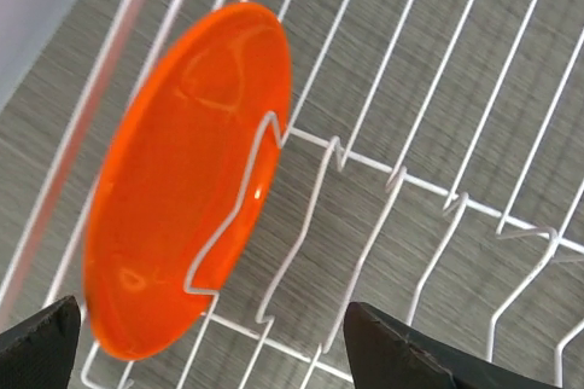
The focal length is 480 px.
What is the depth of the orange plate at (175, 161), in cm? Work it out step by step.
Physical size ~ 13.0 cm
Opposite edges: (106, 349), (254, 4)
Apparent size = sqrt((254 - 106)**2 + (349 - 4)**2) = 375 px
Depth = focal length * physical size / apparent size = 480 * 13.0 / 375 = 16.6 cm
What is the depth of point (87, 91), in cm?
27.8
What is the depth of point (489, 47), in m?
0.263
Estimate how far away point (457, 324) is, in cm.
26.6
